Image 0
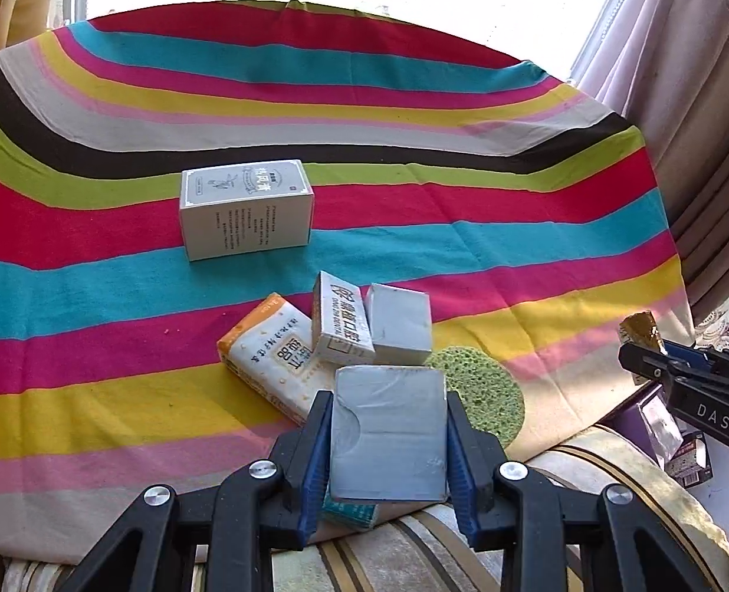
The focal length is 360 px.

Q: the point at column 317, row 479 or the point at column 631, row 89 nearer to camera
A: the point at column 317, row 479
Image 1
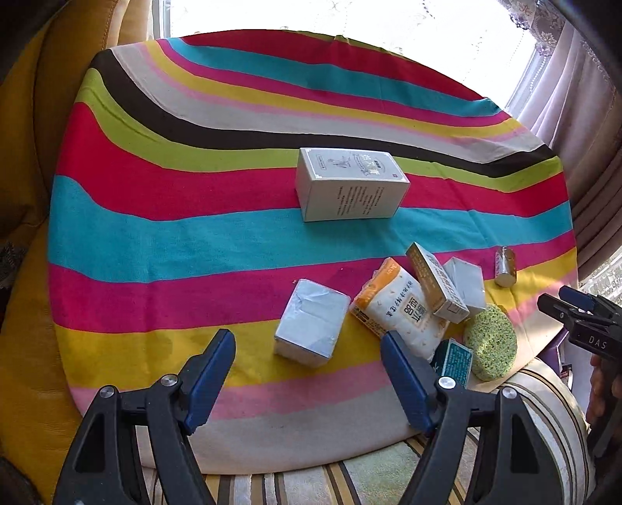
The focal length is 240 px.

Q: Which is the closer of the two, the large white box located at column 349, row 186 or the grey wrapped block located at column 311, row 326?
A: the grey wrapped block
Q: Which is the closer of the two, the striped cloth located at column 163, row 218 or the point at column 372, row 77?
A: the striped cloth located at column 163, row 218
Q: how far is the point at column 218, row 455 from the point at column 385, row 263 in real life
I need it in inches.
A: 7.4 inches
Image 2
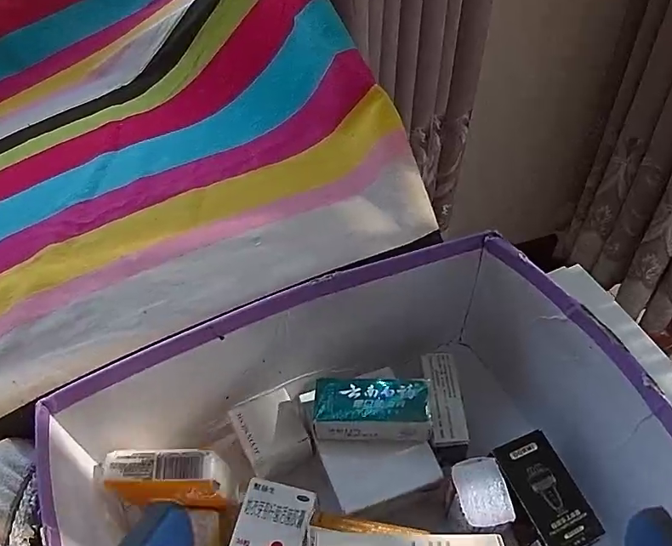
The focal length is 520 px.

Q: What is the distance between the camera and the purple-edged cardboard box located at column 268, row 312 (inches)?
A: 11.5 inches
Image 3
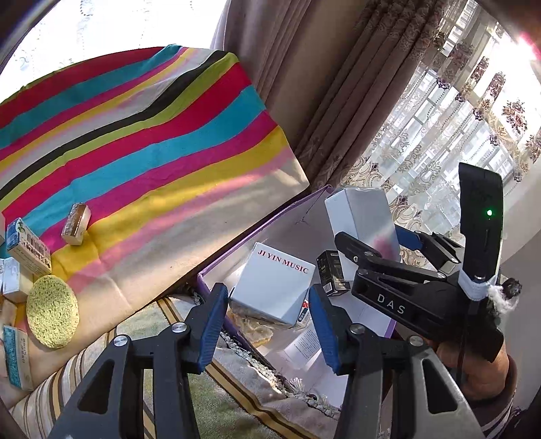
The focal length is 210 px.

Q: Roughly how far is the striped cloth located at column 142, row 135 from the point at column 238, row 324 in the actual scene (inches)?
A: 14.5 inches
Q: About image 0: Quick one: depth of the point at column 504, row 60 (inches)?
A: 22.6 inches
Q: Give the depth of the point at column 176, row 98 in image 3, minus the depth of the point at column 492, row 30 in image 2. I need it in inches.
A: -12.6 inches
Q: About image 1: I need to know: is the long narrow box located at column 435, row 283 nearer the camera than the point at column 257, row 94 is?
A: yes
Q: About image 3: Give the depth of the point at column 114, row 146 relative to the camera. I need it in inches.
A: 10.8 inches
